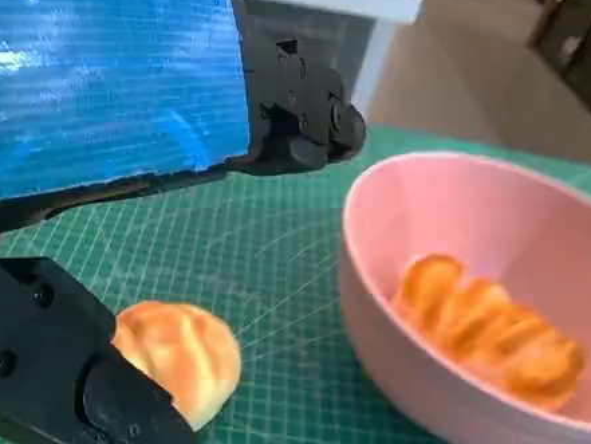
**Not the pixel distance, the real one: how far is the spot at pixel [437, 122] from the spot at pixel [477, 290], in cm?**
190.0 centimeters

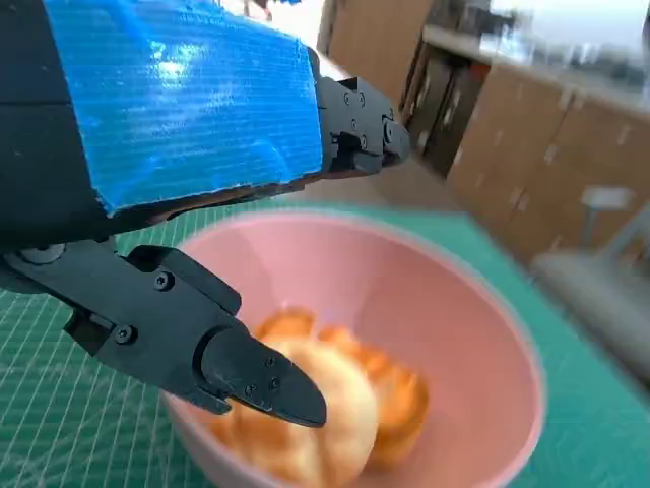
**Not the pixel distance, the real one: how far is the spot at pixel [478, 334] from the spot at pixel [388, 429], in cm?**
8.0 centimeters

